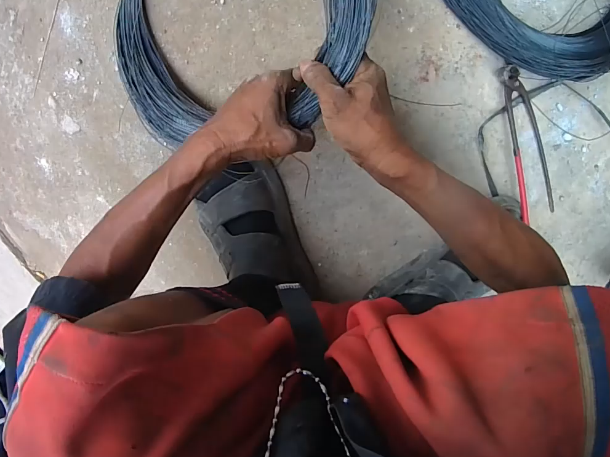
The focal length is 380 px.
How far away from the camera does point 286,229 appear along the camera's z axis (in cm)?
47.9

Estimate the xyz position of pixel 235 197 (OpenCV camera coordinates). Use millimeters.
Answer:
(-79, -35, 426)

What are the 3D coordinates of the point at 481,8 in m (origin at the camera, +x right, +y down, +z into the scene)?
(0.195, -0.221, 0.320)

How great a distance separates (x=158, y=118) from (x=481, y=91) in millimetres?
375

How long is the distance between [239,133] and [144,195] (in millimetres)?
96

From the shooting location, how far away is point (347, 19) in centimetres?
28.3

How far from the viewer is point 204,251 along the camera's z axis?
1.751 ft

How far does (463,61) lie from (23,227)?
0.765 metres

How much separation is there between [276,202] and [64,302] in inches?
11.01

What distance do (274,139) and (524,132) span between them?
317mm

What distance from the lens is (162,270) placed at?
561 millimetres

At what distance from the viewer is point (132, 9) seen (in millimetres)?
354

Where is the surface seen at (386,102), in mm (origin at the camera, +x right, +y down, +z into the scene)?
(69, -102, 298)

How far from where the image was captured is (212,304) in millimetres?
271

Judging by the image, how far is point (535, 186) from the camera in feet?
1.429

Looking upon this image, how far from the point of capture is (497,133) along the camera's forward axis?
0.410m

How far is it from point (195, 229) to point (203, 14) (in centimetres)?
28.9

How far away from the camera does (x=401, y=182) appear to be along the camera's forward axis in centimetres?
30.9
